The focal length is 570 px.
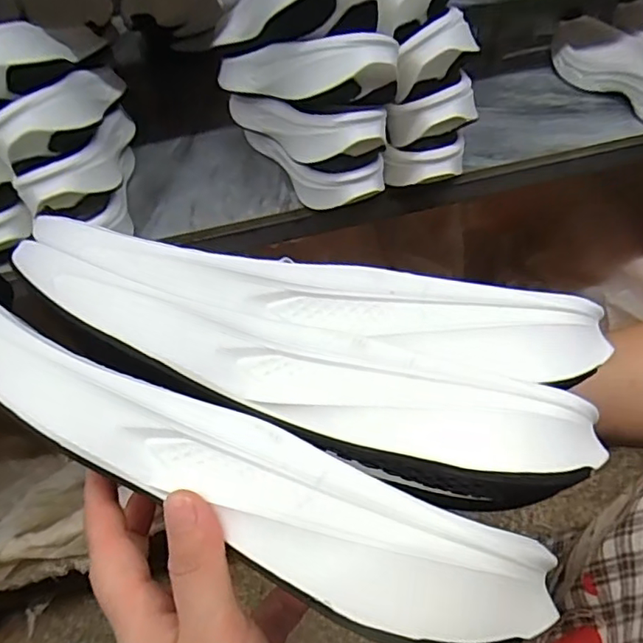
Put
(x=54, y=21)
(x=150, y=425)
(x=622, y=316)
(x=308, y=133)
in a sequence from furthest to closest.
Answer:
(x=622, y=316) → (x=54, y=21) → (x=308, y=133) → (x=150, y=425)

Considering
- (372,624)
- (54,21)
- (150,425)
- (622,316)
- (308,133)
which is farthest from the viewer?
(622,316)

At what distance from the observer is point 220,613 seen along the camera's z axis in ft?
0.650

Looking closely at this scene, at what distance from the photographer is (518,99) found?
2.463ft

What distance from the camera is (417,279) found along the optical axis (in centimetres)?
26.4

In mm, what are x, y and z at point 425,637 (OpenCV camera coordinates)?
(33, 101, 182)

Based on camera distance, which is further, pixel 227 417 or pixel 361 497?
pixel 227 417

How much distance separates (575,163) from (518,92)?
0.144m

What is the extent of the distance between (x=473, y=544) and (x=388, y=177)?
0.484 m

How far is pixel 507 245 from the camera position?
1.433m

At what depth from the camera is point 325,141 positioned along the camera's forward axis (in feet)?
1.732

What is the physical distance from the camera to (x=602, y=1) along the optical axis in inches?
38.68

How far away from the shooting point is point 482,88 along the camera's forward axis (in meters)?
0.765

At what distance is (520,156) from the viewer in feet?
2.200

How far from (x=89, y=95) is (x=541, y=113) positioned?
541 mm

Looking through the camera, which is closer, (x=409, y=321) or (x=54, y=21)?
(x=409, y=321)

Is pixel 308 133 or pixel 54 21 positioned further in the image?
pixel 54 21

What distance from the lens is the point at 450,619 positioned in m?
0.186

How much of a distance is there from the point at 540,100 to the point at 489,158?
15.5cm

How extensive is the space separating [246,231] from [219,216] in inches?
1.38

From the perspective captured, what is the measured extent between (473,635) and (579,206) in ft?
4.436

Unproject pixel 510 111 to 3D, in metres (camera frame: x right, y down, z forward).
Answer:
(0.245, -0.272, 0.740)

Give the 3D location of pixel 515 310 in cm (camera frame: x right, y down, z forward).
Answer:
(8.6, -0.5, 25.3)
